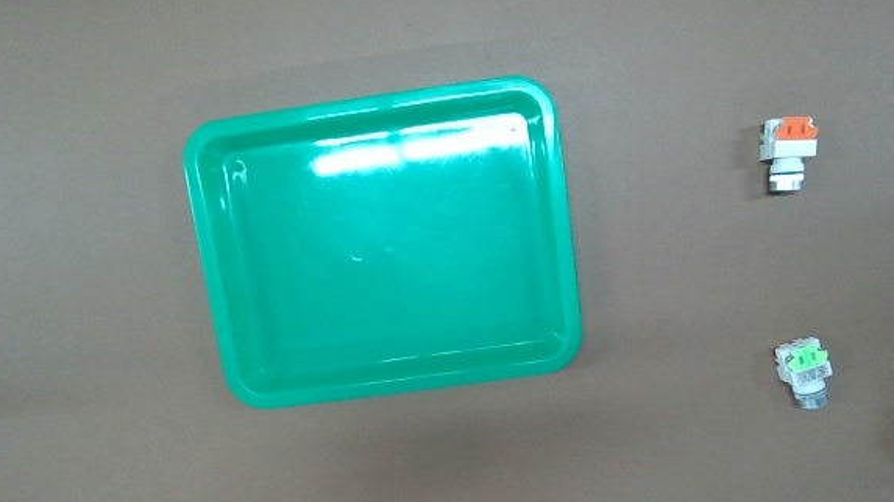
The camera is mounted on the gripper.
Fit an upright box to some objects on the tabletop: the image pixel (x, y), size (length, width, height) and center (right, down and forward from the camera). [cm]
white orange connector: [785, 142], [6.1, 4.1, 2.7], [30.1, -8.6, 54.1] cm
white green connector: [802, 364], [6.7, 4.2, 2.6], [33.2, 11.3, 54.9] cm
green plastic tray: [401, 242], [33.1, 26.2, 2.8], [-5.6, -0.3, 55.9] cm

